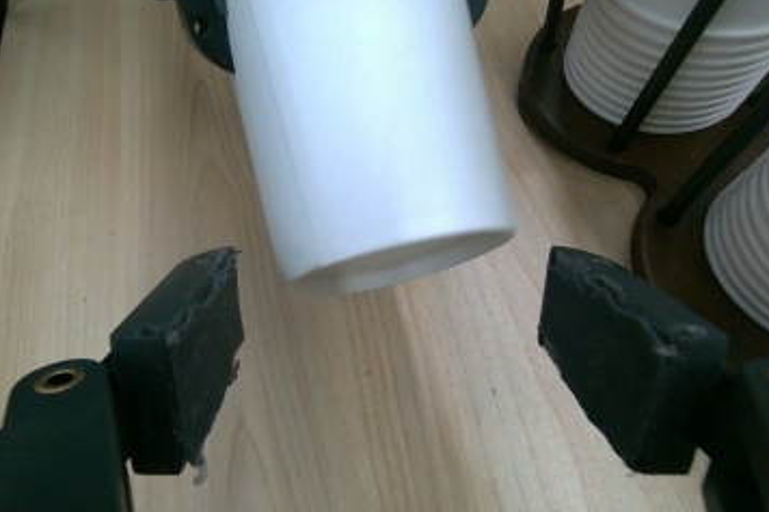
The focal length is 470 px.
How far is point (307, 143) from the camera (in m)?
0.094
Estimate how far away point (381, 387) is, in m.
0.175
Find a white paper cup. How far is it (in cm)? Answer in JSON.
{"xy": [361, 93], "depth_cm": 9.1}
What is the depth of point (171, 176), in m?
0.232
